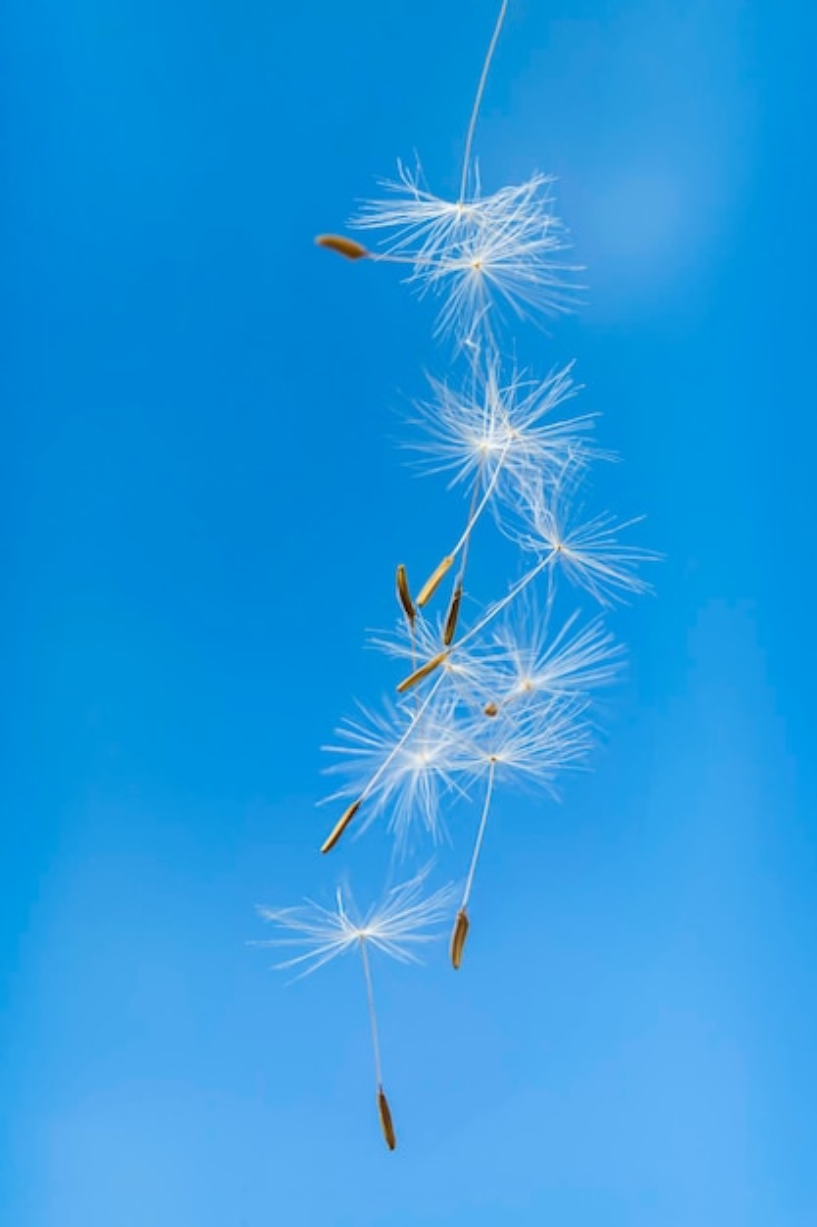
(1) Give your best guess for how wide the dandelion seed at (363, 935) is. [centimeters]
Solution: 1.0 centimeters
(2) Camera distance of the dandelion seed at (363, 935), in centimeters?
Solution: 7.4 centimeters
(3) For the log: distance between the thin white stem at (371, 1012) and the dandelion seed at (363, 935), in centimeters?
Solution: 0.8 centimeters
